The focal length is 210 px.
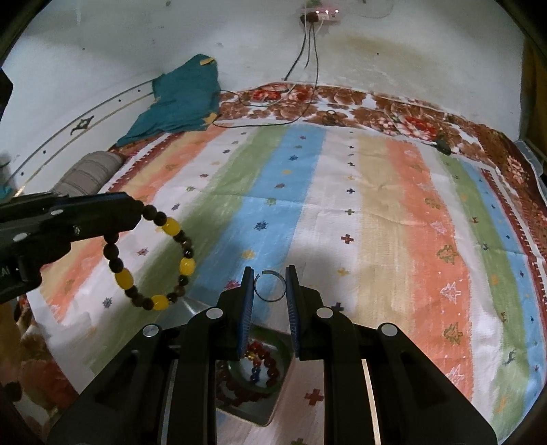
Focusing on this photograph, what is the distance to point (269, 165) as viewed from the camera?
1.571ft

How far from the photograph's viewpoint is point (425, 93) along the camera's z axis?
614 mm

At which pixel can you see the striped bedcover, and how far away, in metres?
(342, 205), 0.360 metres

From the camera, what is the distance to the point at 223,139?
60.8cm

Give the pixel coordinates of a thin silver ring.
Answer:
(269, 287)

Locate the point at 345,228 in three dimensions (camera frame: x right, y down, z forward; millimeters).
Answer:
(116, 8, 325)

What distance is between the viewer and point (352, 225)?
0.328 m

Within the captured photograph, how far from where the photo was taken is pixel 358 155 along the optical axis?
0.492m

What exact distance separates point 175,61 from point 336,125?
39.90 inches

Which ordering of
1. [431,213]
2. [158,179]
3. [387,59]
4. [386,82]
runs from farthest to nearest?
[386,82] → [387,59] → [158,179] → [431,213]

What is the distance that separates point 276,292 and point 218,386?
143 mm

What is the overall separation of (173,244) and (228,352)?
0.306 m

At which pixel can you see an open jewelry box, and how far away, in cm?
[260, 377], 18.7 cm

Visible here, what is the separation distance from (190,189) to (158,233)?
0.129m

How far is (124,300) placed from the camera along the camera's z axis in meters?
0.250

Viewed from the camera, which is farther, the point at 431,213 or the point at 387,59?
the point at 387,59

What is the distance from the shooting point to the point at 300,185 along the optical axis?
416mm

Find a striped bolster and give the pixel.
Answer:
(89, 175)

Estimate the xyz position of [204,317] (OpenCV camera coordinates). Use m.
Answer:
(-0.027, 0.036, 0.073)

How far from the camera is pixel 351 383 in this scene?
43 mm

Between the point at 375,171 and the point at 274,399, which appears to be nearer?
the point at 274,399
